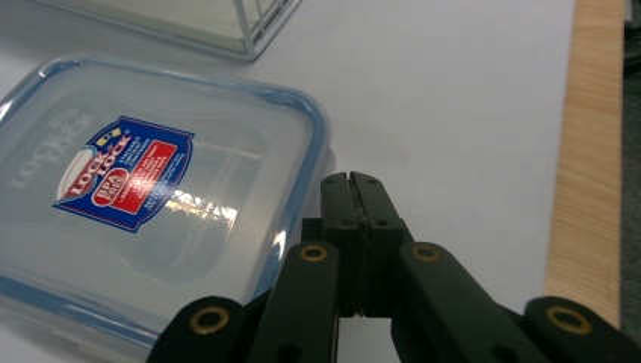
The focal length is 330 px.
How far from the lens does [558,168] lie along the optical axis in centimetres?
16.7

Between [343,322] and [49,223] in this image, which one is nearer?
[49,223]

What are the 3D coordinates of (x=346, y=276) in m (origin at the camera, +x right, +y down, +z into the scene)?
(0.006, 0.023, 0.079)

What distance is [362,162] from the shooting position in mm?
166

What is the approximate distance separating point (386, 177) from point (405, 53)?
8.9 centimetres

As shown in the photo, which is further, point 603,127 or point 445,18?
point 445,18

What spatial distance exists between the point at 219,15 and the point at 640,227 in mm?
870

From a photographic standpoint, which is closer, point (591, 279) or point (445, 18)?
point (591, 279)

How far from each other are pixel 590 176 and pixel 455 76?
87 millimetres

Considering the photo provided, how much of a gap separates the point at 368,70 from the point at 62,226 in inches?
6.51

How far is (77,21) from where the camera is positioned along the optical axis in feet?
0.75

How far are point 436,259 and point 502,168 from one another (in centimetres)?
11.6

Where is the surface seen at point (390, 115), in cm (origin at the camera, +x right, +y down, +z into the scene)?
(3.9, -3.6, 18.0)

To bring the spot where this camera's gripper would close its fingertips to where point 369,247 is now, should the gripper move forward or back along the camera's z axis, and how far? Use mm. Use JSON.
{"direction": "back", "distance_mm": 35}

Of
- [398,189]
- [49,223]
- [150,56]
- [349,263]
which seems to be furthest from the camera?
[150,56]

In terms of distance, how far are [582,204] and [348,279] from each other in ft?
0.48

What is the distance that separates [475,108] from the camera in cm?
18.0

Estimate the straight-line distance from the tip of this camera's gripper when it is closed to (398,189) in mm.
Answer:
54

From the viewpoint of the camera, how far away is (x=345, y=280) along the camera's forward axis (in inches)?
3.09

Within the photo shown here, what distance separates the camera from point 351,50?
204 millimetres

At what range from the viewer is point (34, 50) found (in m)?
0.22

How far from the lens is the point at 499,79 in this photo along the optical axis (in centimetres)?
19.0

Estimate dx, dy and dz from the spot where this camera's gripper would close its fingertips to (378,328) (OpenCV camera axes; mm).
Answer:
(14, 52, 17)

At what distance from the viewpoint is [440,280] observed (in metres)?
0.06

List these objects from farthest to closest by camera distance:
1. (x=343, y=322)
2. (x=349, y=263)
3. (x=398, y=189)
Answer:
(x=398, y=189)
(x=343, y=322)
(x=349, y=263)

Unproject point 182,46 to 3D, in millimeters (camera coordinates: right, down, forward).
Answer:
(-89, -87, 211)

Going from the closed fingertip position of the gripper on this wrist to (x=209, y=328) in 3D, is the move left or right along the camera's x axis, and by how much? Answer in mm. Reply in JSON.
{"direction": "left", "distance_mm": 27}
